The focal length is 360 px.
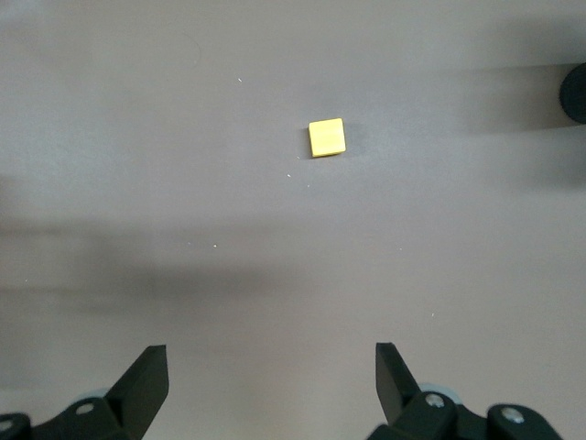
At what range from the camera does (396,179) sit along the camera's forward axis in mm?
582

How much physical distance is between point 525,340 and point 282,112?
570 mm

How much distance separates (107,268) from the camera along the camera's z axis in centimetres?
61.5

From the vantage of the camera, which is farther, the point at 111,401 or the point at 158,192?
the point at 158,192

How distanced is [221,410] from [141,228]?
0.358 meters

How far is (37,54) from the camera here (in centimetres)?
57.2

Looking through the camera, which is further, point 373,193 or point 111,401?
point 373,193

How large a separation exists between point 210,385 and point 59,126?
51.8cm

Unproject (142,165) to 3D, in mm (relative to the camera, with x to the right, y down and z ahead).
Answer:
(-256, -94, 591)

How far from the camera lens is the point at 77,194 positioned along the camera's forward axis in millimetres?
600

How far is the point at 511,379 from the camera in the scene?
619 millimetres

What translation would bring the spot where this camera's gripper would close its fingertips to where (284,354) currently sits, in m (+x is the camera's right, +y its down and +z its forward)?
(-0.009, 0.175, 0.462)

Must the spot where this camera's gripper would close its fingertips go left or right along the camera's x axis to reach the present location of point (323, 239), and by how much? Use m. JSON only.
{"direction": "right", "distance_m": 0.058}

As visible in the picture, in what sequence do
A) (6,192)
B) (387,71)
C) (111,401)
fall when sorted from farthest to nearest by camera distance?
(6,192), (387,71), (111,401)

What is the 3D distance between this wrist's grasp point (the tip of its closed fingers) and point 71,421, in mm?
84

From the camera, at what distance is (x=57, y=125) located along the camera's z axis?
58.6 cm

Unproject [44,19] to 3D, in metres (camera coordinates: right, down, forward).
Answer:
(-0.403, -0.324, 0.565)

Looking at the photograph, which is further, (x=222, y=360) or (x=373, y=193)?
(x=222, y=360)

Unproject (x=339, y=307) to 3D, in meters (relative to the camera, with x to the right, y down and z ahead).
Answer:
(0.076, 0.149, 0.612)

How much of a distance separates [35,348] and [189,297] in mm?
304

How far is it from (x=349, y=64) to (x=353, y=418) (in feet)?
2.007

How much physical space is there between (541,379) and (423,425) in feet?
2.281

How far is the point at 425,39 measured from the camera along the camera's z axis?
1.813 ft

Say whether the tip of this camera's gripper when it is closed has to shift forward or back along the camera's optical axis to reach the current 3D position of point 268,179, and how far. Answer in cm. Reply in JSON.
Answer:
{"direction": "forward", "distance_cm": 42.4}

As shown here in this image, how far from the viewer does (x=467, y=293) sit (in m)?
0.602

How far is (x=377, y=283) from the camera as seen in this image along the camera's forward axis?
605 millimetres

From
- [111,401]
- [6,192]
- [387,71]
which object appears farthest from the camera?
[6,192]
